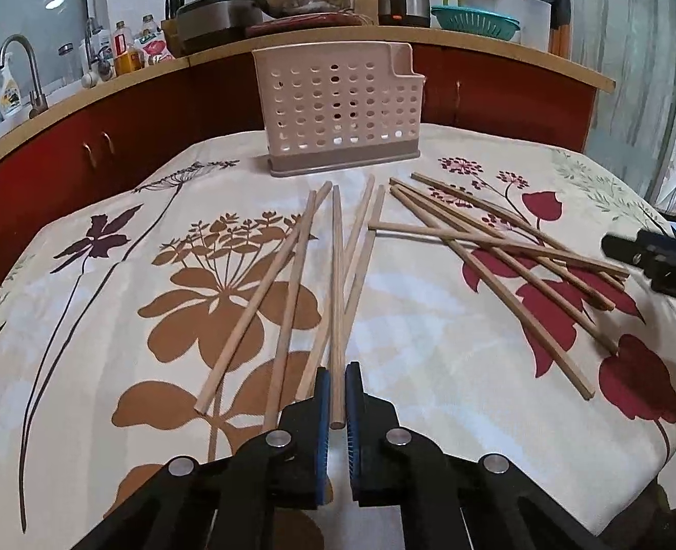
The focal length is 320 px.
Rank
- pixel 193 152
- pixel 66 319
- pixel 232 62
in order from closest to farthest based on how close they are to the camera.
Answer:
pixel 66 319 → pixel 193 152 → pixel 232 62

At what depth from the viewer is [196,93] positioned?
80.1cm

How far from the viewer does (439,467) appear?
0.059 metres

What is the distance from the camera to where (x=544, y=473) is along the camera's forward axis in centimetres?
10.4

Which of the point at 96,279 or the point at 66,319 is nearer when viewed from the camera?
the point at 66,319

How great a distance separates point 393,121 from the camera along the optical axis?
0.327 meters

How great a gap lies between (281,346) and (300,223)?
0.123 meters

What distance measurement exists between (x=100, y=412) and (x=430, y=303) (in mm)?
218

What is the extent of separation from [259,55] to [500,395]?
13.22 inches

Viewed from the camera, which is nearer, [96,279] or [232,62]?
[96,279]

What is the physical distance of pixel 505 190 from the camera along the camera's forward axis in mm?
309

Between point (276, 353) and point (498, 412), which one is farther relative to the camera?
point (276, 353)

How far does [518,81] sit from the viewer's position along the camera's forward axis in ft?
1.695

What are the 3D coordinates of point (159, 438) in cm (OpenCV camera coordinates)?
(-9.3, 8.3, 12.8)

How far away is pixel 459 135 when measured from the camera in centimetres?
47.8

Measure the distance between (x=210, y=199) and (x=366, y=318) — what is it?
0.227 metres

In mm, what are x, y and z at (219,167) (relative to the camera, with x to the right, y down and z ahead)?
(-157, -145, 380)

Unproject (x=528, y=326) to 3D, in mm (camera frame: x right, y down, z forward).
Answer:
(120, 30, 171)

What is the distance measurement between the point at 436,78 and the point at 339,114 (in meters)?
0.450

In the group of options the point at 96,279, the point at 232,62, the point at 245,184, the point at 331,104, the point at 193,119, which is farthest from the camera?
the point at 193,119

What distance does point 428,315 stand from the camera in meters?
0.184

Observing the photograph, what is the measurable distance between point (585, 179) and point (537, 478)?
46.1 centimetres

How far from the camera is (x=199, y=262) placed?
0.761 ft
